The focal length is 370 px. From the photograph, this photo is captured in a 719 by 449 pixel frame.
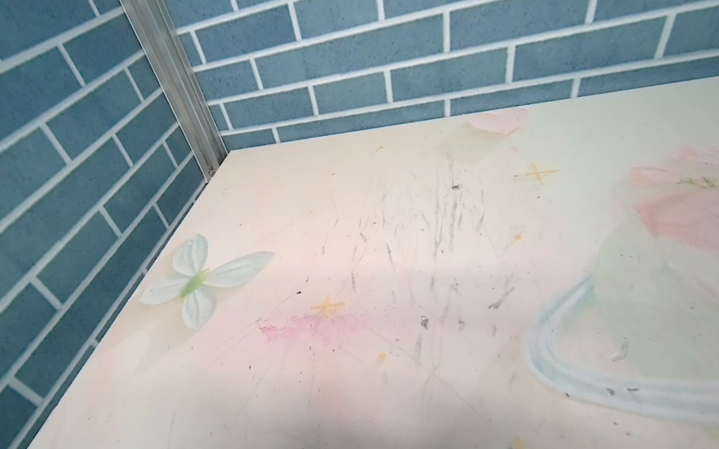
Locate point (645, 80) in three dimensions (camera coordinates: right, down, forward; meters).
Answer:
(0.270, -0.126, 0.407)

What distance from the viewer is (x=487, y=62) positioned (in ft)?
1.347

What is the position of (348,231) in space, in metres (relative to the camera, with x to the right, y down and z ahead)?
(-0.011, 0.007, 0.308)

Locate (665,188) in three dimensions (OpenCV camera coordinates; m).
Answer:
(0.203, -0.020, 0.280)

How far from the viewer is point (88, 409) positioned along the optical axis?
219 millimetres

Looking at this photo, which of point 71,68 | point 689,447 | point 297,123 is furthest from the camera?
point 297,123

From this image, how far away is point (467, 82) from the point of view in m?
0.425

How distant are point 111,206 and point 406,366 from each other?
32.9cm

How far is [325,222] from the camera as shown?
1.065 ft

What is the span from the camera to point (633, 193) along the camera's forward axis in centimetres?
28.3

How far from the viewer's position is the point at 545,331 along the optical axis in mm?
213

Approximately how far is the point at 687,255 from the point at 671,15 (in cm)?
24.3

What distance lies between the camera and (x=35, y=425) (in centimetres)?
25.3

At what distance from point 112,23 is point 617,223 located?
47.9cm

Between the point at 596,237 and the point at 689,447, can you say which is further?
the point at 596,237

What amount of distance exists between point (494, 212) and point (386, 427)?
0.174 meters

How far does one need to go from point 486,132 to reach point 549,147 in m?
0.058

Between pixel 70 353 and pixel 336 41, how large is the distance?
39.0cm

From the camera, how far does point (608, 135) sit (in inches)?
13.24

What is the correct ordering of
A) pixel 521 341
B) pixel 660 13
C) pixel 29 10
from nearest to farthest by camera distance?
pixel 521 341 < pixel 29 10 < pixel 660 13

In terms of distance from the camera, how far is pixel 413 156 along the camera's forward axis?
37.2 cm

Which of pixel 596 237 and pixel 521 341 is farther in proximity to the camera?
pixel 596 237

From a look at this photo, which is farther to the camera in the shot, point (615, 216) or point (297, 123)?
point (297, 123)
